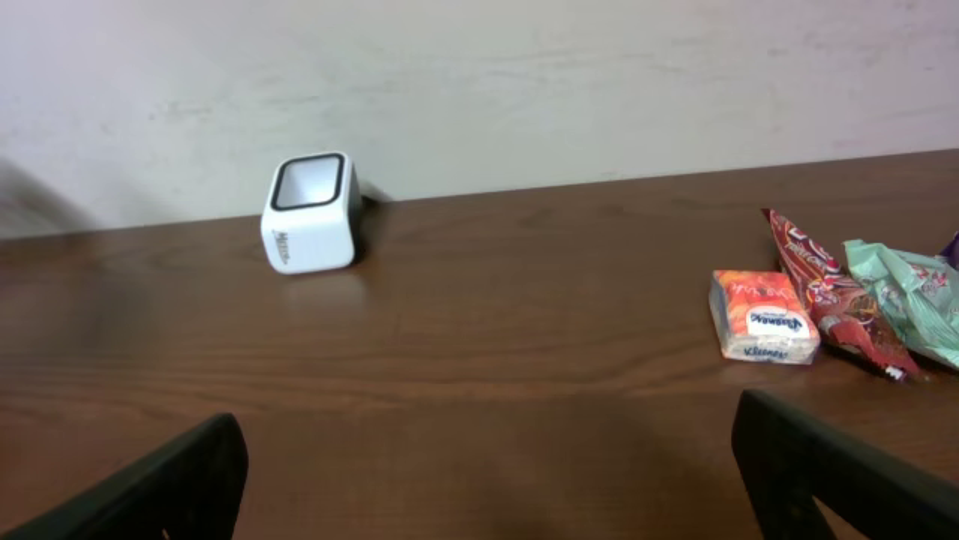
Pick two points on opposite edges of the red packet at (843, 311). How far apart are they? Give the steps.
Real size ≈ 13.1 cm
Opposite edges: (776, 244), (905, 373)
Size in the image = sqrt((905 - 776)^2 + (373 - 244)^2) = 182 px
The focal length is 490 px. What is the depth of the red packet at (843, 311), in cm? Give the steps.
Distance = focal length * real size / size in the image = 490 * 13.1 / 182 = 35.3 cm
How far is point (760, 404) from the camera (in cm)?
8.5
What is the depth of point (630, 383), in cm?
32.0
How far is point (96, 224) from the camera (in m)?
0.679
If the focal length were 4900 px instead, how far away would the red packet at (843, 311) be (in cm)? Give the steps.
Distance = focal length * real size / size in the image = 4900 * 13.1 / 182 = 352.7 cm
